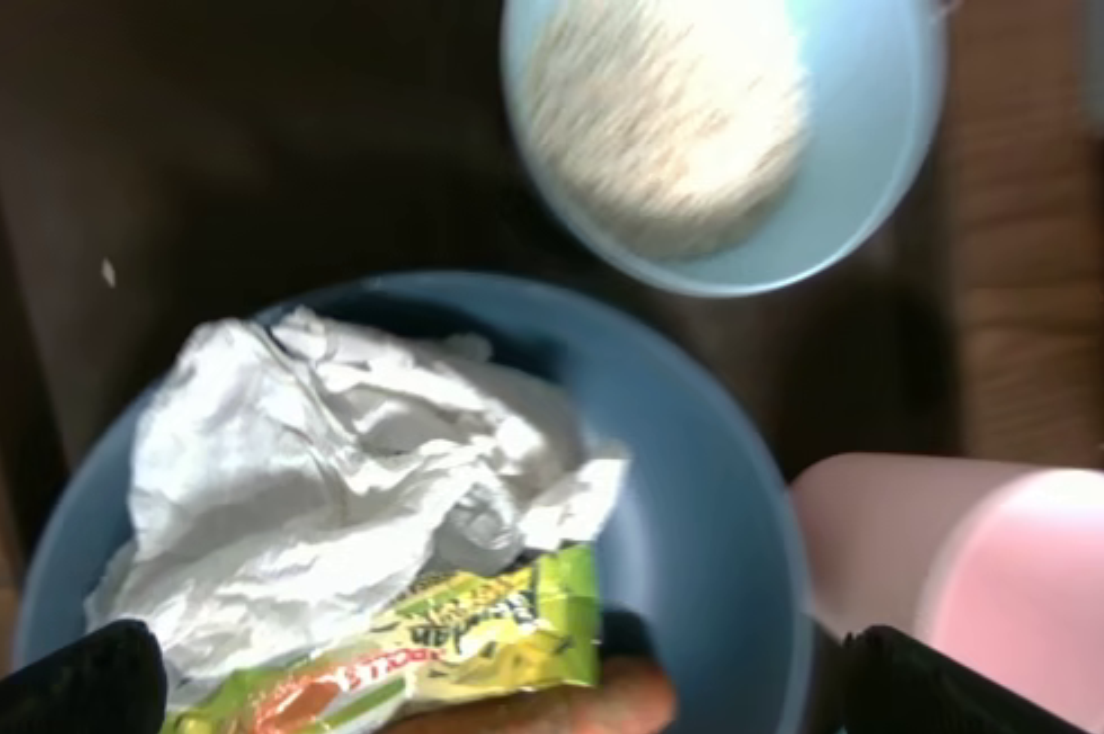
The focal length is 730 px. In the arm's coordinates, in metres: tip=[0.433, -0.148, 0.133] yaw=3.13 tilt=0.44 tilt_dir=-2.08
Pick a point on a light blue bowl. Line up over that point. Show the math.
Light blue bowl: at (873, 41)
Spot straight below the gripper: (423, 526)
Gap right in the image ≈ 0.126 m
Gap up in the image ≈ 0.127 m
Image right, in the arm's axes = (cos(yaw), sin(yaw)) = (cos(3.13), sin(3.13)) = (-1.000, 0.012)
Image up, in the arm's axes = (-sin(yaw), cos(yaw)) = (-0.012, -1.000)
Move = gap right * image right + gap up * image up = 0.126 * (-1.000, 0.012) + 0.127 * (-0.012, -1.000) = (-0.128, -0.125) m
New position = tip + move = (0.433, -0.148) + (-0.128, -0.125) = (0.305, -0.273) m
Length of the move = sqrt((-0.128)^2 + (-0.125)^2) = 0.179 m
Already lined up (within 0.02 m)? 0.179 >= 0.02, so no
